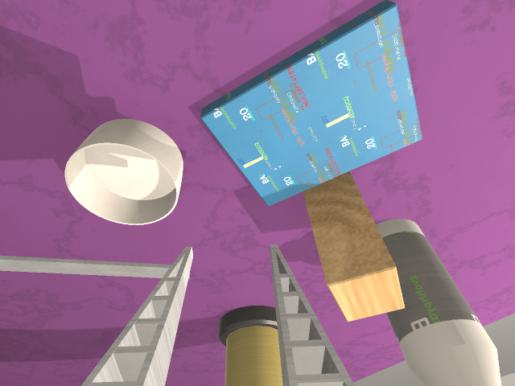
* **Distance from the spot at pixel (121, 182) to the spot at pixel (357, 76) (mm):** 165
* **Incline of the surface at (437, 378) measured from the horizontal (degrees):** 64
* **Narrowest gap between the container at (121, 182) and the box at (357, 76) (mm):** 29
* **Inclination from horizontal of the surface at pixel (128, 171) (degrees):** 0
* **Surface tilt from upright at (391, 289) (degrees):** 90
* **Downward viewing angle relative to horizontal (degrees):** 49
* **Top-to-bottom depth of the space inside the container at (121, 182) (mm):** 23
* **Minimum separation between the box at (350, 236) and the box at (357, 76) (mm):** 8
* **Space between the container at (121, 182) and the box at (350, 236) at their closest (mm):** 88
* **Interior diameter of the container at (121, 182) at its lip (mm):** 62
